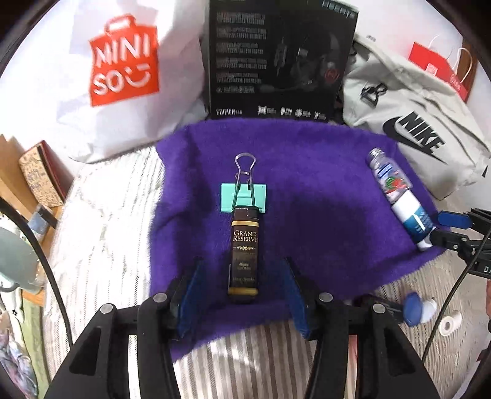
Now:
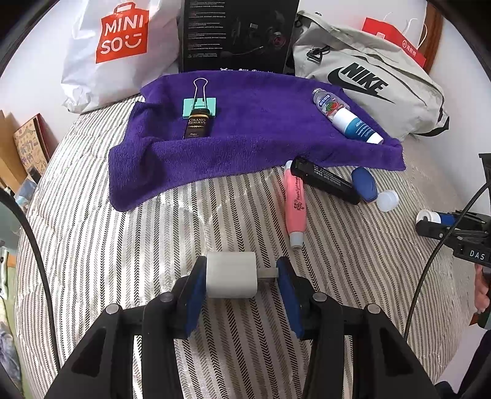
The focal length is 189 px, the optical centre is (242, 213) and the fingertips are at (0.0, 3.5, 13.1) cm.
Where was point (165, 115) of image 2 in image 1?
[196, 205]
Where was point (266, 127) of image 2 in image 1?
[323, 224]
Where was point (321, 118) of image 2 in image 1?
[379, 196]
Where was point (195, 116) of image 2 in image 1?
[241, 224]
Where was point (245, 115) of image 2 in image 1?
[298, 197]
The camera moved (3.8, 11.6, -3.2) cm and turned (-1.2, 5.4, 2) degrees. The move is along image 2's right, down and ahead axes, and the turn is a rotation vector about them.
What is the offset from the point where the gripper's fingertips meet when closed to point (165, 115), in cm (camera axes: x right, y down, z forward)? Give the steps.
Same point in image 1: (196, 205)
Lens distortion: too large to triangulate
Depth by eye ≈ 19.0 cm
Right of the camera ≈ -9.2 cm
Down from the camera ≈ -11.7 cm
Offset = (right, down, depth) − fingertips = (-9.2, -11.7, 19.0) − (0.0, 3.5, 13.1) = (-9.2, -15.2, 5.9) cm
Is that point where the fingertips would close? no
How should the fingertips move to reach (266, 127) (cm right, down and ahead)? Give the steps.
Same point in image 1: (323, 224)
Lens distortion: too large to triangulate
Depth by eye ≈ 21.1 cm
Right of the camera ≈ 2.9 cm
Down from the camera ≈ -10.3 cm
Offset = (right, down, depth) − fingertips = (2.9, -10.3, 21.1) − (0.0, 3.5, 13.1) = (2.9, -13.8, 8.0) cm
Is that point where the fingertips would close? no
